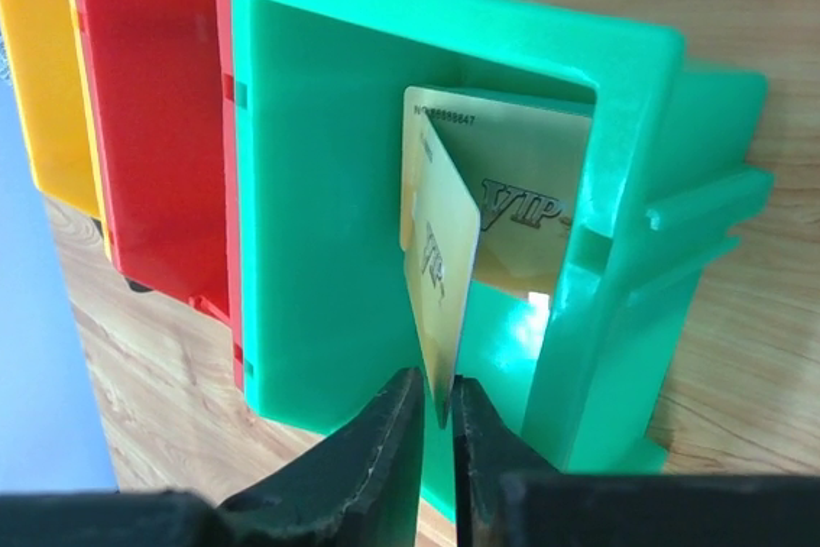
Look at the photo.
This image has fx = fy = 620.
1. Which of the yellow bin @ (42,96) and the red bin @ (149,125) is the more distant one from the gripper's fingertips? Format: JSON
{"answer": "yellow bin"}
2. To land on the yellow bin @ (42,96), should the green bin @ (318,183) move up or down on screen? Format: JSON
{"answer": "up"}
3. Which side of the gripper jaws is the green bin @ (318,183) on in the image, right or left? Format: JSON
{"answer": "left"}
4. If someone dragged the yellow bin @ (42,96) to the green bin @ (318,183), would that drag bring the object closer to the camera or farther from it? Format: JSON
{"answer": "closer"}
